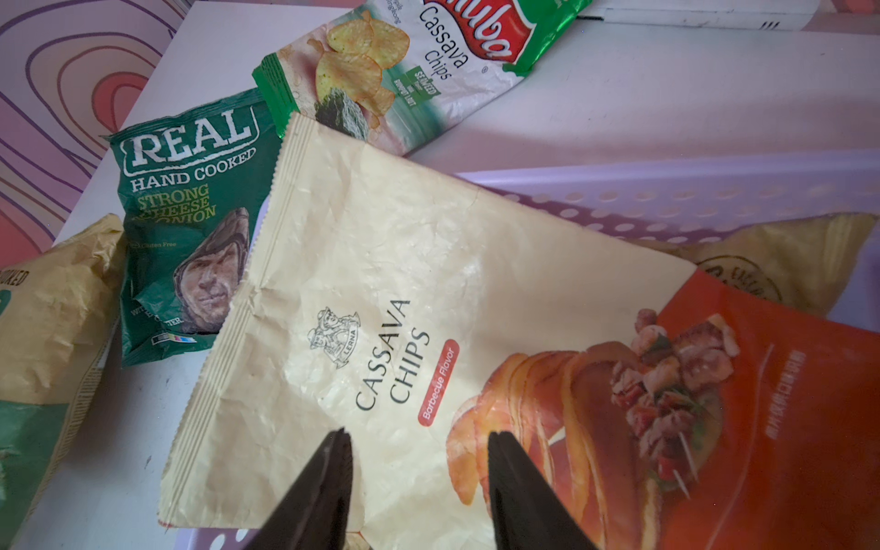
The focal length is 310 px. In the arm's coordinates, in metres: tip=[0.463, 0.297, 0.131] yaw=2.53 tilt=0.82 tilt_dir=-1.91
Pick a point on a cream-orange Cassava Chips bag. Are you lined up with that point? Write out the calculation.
Cream-orange Cassava Chips bag: pixel (404, 295)
Where the gripper would land if it went straight down: (461, 427)
Gap right in the image ≈ -0.026 m
Gap up in the image ≈ 0.058 m
Image right, in the arm's axes = (cos(yaw), sin(yaw)) = (cos(2.53), sin(2.53)) = (-0.819, 0.574)
Image up, in the arm's axes = (-sin(yaw), cos(yaw)) = (-0.574, -0.819)
Move = gap right · image right + gap up · image up = -0.026 · (-0.819, 0.574) + 0.058 · (-0.574, -0.819) = (-0.012, -0.062) m
Target = tip + move = (0.463, 0.297) + (-0.012, -0.062) = (0.451, 0.235) m
Length of the move = √((-0.012)² + (-0.062)²) = 0.063 m
Lined up (within 0.02 m)? 0.063 ≥ 0.02, so no
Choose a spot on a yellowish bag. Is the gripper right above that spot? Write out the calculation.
Yellowish bag: pixel (785, 256)
Where the gripper would land if it went straight down: (461, 427)
Gap right in the image ≈ 0.142 m
Gap up in the image ≈ 0.068 m
Image right, in the arm's axes = (cos(yaw), sin(yaw)) = (cos(2.53), sin(2.53)) = (-0.819, 0.574)
Image up, in the arm's axes = (-sin(yaw), cos(yaw)) = (-0.574, -0.819)
Move = gap right · image right + gap up · image up = 0.142 · (-0.819, 0.574) + 0.068 · (-0.574, -0.819) = (-0.155, 0.026) m
Target = tip + move = (0.463, 0.297) + (-0.155, 0.026) = (0.308, 0.323) m
Length of the move = √((-0.155)² + 0.026²) = 0.157 m
Lined up (within 0.02 m)? 0.157 ≥ 0.02, so no
